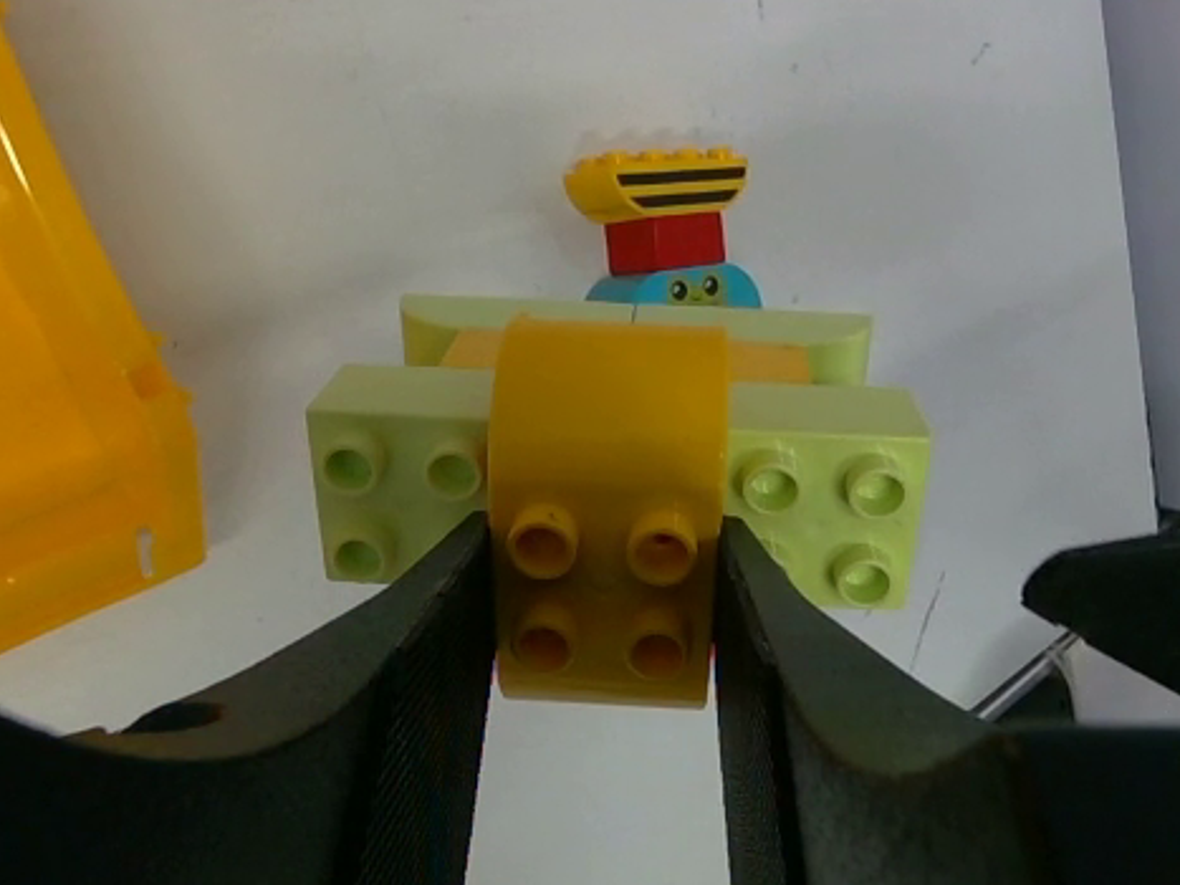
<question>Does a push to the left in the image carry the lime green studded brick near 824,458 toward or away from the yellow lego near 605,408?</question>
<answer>toward</answer>
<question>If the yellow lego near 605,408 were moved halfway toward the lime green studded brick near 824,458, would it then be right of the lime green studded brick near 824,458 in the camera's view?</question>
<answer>no</answer>
